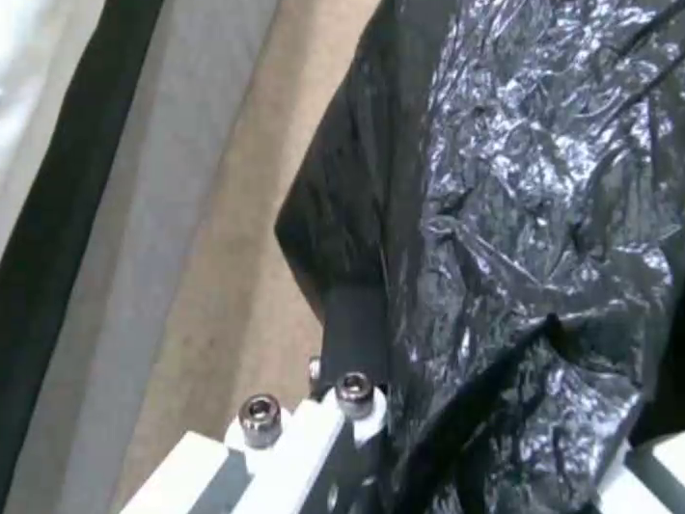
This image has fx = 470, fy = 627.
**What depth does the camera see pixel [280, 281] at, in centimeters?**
52

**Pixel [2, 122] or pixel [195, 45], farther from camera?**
pixel [195, 45]

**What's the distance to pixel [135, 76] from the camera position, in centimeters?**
38

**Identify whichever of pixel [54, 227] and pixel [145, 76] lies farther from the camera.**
pixel [145, 76]

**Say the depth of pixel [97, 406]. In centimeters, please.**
45

